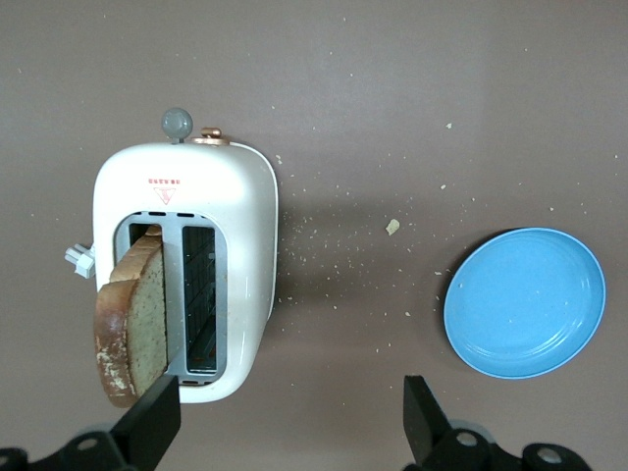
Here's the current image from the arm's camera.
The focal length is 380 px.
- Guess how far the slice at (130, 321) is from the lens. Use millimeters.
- About 241 mm.
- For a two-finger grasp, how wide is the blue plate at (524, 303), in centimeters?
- About 19.4 cm.
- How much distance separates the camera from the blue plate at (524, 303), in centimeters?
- About 47.8 cm.
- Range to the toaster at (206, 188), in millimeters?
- About 284 mm.
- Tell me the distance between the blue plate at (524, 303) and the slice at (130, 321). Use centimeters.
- About 45.1 cm.
